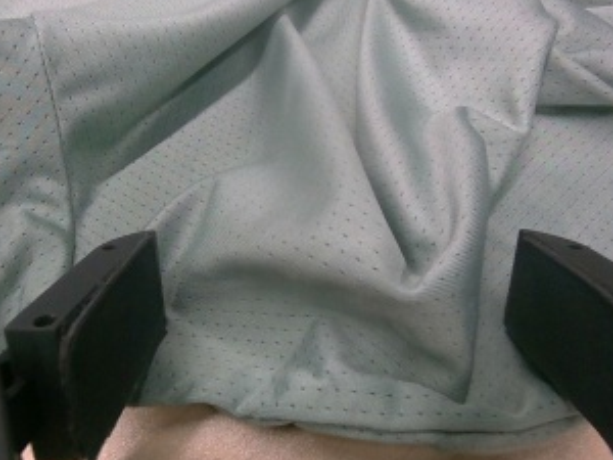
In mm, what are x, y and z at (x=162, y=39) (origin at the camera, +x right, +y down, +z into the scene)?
(-38, -50, 114)

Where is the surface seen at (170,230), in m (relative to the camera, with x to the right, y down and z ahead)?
(-0.032, 0.000, 0.102)

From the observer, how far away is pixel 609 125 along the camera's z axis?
13.7 centimetres

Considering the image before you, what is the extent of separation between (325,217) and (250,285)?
2.4 cm

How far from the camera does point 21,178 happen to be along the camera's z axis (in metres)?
0.102

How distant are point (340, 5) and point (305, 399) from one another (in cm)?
12.9

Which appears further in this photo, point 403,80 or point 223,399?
point 403,80

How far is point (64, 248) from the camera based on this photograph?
0.328 feet

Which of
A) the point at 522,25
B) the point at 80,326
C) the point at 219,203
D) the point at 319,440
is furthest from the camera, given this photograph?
the point at 522,25

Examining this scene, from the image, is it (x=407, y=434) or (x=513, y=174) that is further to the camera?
(x=513, y=174)

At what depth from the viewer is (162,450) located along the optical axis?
91 millimetres

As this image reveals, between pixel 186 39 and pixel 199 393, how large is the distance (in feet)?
0.297

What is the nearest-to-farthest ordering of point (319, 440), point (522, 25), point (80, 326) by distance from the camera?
point (80, 326)
point (319, 440)
point (522, 25)

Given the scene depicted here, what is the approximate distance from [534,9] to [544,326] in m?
0.111

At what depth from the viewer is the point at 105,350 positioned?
0.068m

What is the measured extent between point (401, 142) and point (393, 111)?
0.040ft

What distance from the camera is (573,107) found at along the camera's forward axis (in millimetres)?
139

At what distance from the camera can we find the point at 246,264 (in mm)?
105

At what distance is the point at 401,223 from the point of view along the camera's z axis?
0.115 meters

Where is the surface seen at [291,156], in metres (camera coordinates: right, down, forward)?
(-0.004, -0.020, 0.123)

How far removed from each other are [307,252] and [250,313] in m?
0.021

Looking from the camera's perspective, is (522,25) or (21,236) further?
(522,25)

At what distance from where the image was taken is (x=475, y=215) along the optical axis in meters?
0.110
